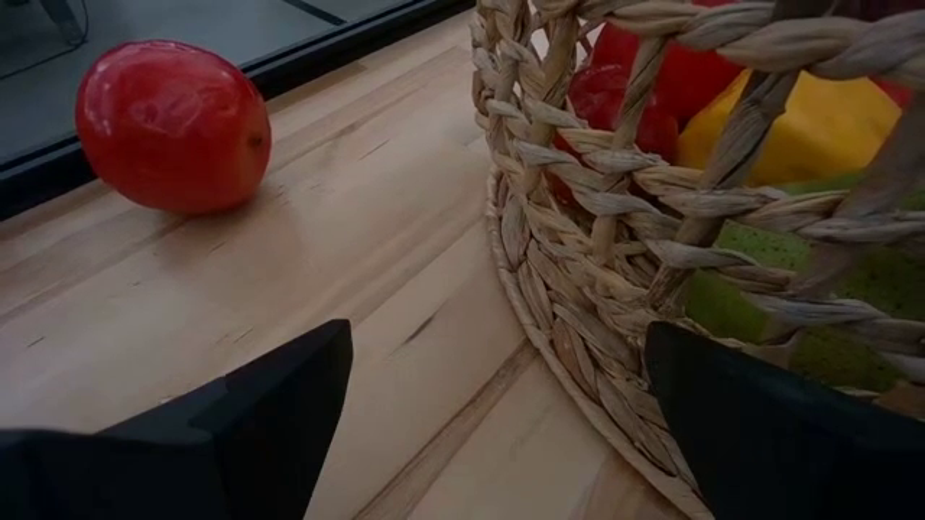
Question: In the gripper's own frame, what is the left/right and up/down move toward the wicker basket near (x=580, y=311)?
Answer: 3.8 cm to the right, 3.2 cm down.

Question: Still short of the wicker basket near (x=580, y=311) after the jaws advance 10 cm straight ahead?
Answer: No.

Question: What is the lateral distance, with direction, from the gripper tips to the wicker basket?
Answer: 3.8 cm to the right.

